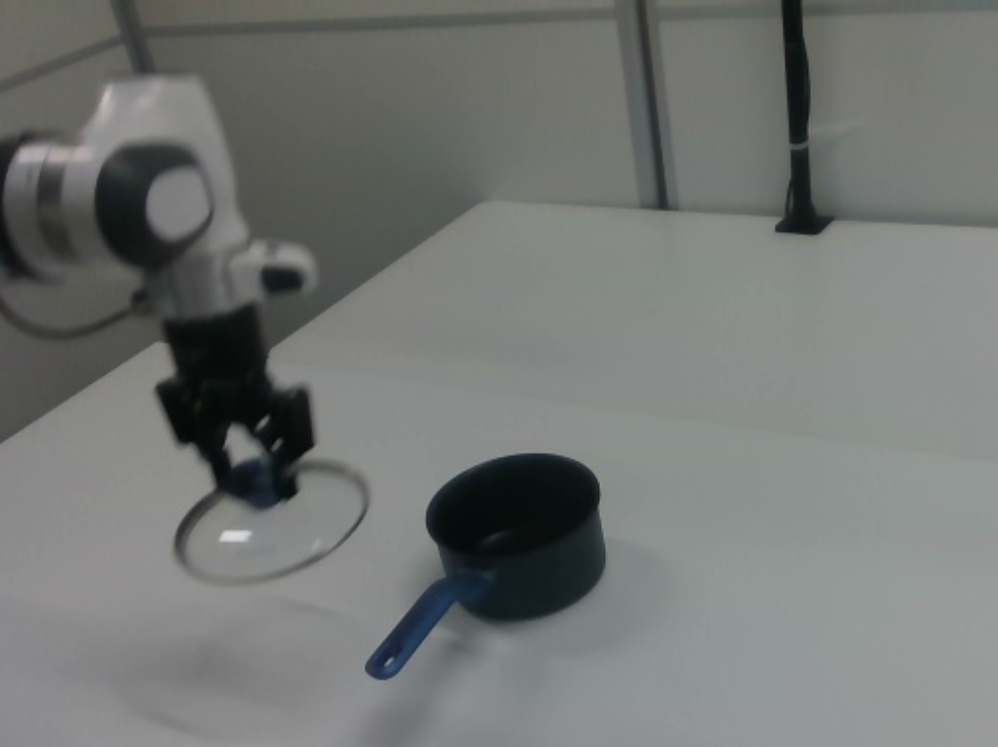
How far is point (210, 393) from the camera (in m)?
1.00
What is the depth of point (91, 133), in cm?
82.5
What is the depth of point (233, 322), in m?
0.95
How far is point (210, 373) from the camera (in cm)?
95.5
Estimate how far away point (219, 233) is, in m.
0.92
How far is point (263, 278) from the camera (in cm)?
94.2
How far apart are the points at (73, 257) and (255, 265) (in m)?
0.15
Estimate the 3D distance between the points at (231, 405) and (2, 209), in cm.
23.3
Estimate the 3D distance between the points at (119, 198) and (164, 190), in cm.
3.5
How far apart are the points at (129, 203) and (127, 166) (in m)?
0.03
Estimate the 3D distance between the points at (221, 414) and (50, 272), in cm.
20.0
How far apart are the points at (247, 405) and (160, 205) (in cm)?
20.8
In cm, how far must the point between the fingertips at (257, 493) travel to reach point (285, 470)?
5.5
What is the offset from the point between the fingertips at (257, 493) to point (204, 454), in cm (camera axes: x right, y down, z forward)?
-4.1, -3.4, -1.4
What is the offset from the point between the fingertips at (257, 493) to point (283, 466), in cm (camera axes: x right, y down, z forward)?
3.4, -2.4, -3.9
